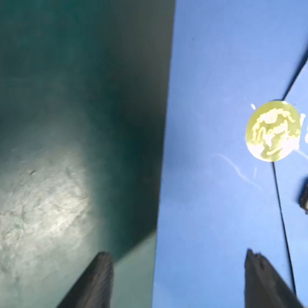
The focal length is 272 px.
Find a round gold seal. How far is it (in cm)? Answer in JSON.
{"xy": [273, 130], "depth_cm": 13.9}
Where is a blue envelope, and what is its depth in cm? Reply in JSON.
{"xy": [238, 28], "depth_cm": 11.9}
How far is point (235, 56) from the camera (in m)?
0.12
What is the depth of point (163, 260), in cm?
13.9
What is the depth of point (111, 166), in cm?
17.0
